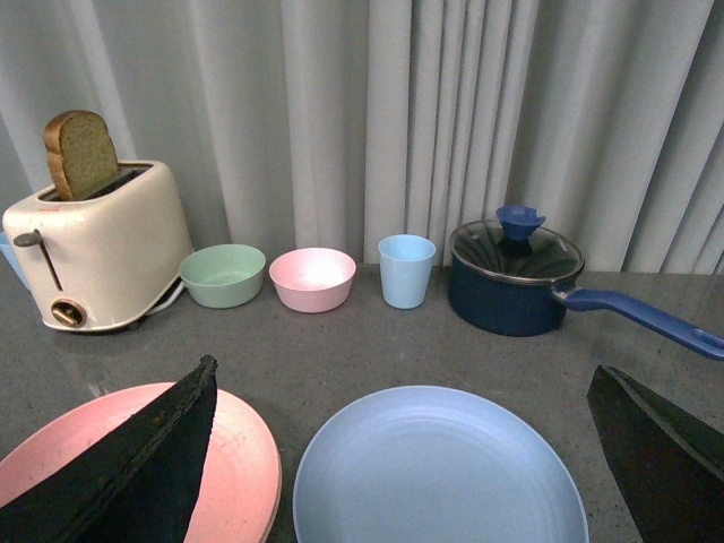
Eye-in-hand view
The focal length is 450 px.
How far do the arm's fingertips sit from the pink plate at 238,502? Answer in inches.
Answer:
13
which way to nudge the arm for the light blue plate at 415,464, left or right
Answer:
right
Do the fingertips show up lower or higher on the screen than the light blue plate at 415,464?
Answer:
higher
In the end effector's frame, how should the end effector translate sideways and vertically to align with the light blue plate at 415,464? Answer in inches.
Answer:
right by 2, down by 11
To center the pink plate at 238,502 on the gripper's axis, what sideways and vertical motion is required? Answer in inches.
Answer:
left by 4, down by 11
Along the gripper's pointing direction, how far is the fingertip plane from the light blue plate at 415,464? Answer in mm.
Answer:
187
